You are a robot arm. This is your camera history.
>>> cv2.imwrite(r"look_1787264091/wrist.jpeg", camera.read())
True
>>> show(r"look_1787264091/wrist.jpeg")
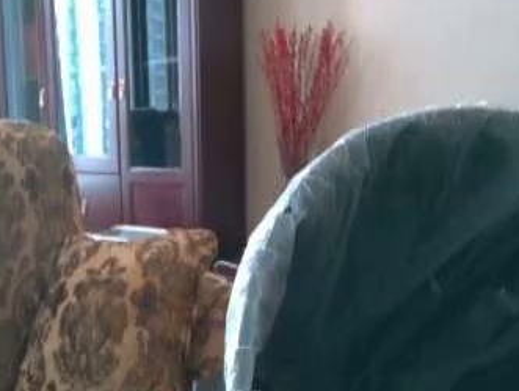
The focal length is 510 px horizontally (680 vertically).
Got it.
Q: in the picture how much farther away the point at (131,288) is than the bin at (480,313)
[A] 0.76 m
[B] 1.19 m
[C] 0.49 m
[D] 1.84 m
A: A
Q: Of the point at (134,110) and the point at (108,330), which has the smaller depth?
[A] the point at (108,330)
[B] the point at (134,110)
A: A
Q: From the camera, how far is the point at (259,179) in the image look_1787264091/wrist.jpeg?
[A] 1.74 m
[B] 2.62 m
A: B
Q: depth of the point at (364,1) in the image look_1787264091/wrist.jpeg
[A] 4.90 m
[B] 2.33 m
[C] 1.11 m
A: B
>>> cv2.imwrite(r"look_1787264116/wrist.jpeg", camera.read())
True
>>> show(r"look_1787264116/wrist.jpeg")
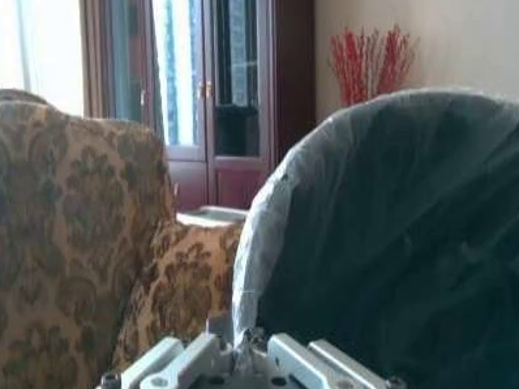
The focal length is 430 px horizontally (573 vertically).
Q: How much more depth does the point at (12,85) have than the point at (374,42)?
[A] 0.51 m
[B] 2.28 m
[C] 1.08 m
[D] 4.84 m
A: A
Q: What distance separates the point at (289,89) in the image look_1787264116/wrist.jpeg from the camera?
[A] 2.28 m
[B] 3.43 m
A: A
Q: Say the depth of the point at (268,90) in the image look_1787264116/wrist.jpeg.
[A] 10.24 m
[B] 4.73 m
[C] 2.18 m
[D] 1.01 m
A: C
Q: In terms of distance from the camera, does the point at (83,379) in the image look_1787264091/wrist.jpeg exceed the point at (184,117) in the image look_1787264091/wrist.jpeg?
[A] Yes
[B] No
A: B
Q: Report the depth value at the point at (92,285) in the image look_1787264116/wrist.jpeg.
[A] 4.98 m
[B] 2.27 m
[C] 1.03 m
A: C
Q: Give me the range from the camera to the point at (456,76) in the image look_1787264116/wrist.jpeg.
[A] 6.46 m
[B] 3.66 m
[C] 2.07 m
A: C
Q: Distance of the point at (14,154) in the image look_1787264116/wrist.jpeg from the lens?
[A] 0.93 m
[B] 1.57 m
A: A
